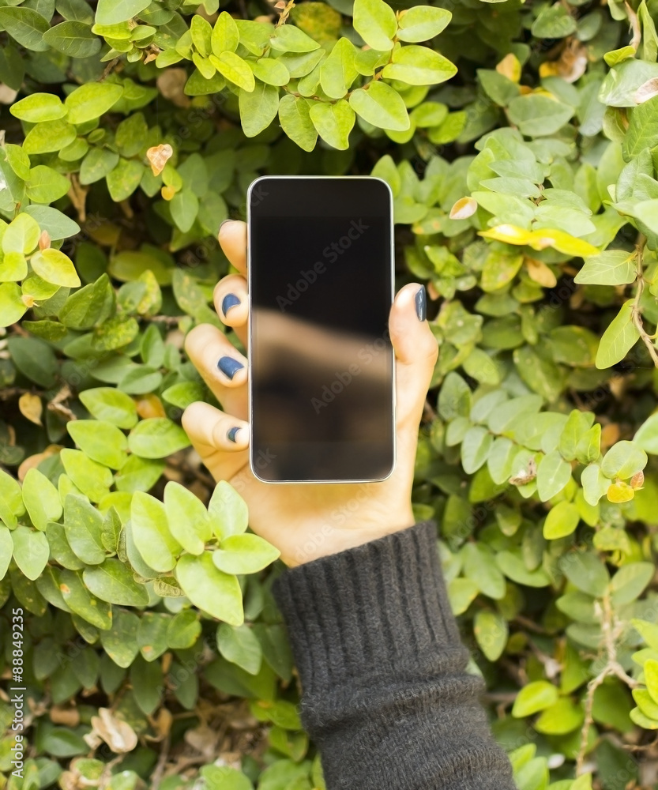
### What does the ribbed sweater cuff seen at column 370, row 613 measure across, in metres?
0.074 metres.

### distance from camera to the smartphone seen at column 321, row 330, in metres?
0.491 metres.

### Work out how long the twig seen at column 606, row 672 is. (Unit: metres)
0.090 metres.

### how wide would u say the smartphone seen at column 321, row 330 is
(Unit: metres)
0.063 metres.

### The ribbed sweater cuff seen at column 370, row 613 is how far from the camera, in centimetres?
49.0 centimetres.

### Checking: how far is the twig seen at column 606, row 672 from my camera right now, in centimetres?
51.1 centimetres.

